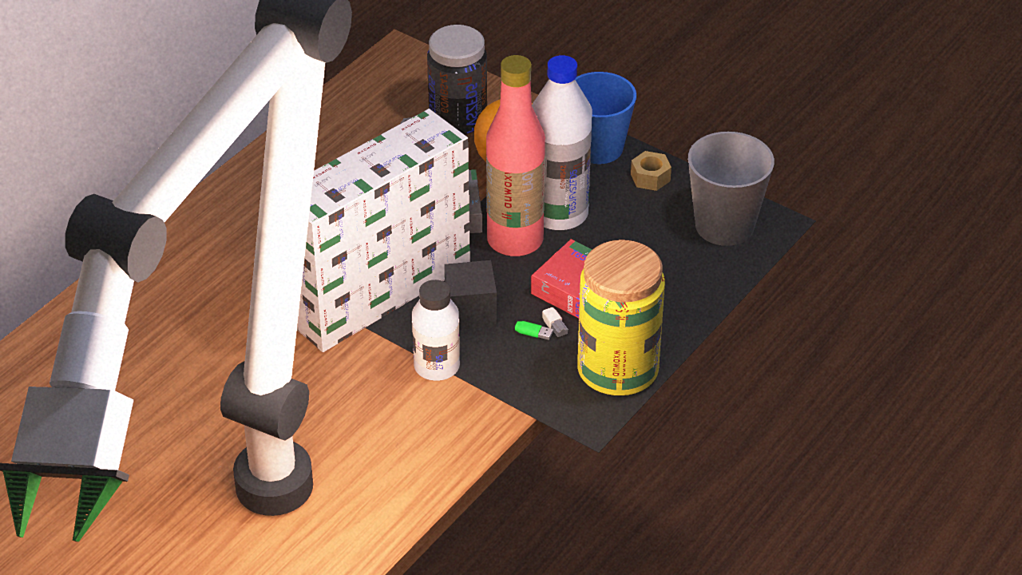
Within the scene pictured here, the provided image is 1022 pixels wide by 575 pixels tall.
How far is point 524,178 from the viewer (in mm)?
2214

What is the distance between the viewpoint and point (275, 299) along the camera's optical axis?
6.227 feet

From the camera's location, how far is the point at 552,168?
7.407 ft

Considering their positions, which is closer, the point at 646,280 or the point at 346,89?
the point at 646,280

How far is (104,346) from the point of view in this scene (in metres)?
1.708

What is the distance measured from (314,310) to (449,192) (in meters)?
0.180

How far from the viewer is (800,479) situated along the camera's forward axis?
118.72 inches

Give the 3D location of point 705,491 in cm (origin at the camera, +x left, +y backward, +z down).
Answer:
(-26.8, -299.9, 28.2)

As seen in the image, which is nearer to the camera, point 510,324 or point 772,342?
point 510,324

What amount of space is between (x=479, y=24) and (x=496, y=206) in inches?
61.56

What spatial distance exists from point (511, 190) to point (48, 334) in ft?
1.616

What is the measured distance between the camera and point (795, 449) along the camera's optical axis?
10.027 feet

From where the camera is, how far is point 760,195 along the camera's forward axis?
2.255m

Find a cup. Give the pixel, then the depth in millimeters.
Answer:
(608,113), 2414 millimeters

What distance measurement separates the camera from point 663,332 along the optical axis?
7.235 feet

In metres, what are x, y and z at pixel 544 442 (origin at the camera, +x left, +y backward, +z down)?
(-0.048, -3.065, 0.218)

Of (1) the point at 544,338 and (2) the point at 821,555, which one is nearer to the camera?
(1) the point at 544,338

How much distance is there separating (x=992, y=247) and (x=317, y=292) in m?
1.548
